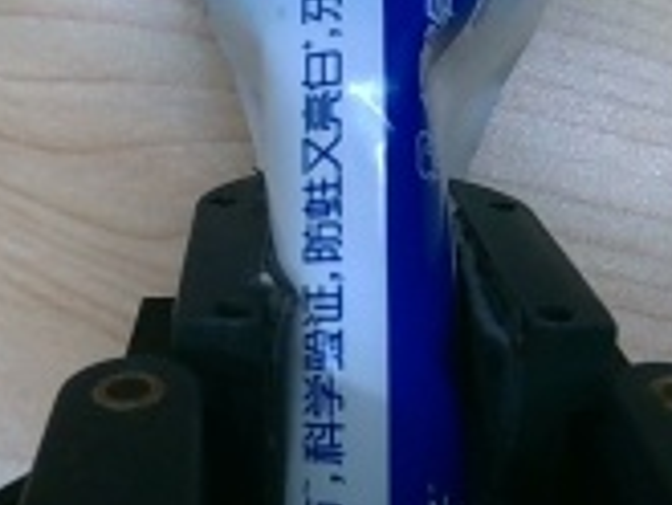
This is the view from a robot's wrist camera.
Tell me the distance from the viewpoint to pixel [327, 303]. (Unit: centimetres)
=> 8.4 centimetres
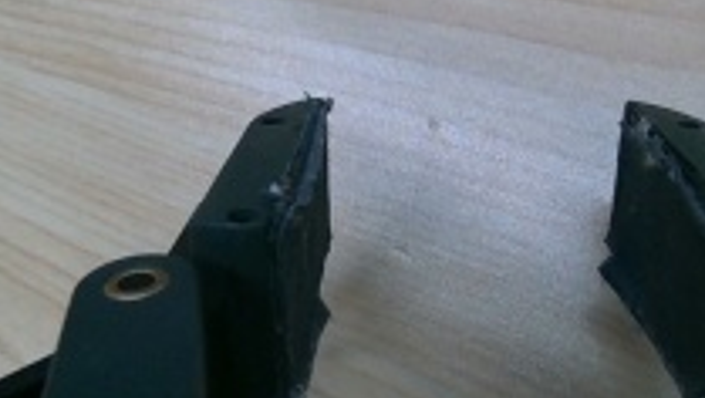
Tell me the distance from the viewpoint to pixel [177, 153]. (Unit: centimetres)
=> 13.0 centimetres
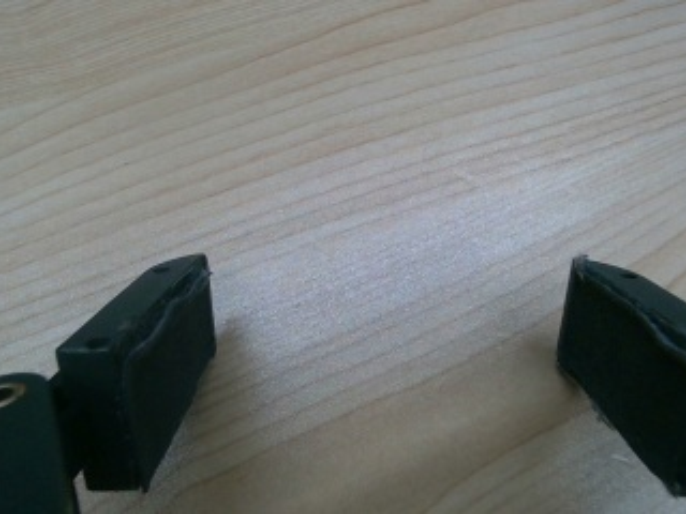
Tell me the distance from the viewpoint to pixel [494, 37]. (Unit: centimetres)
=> 15.5 centimetres
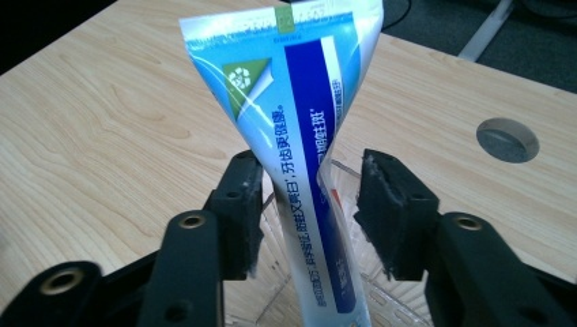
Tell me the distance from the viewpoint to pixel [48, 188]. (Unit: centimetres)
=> 28.1 centimetres
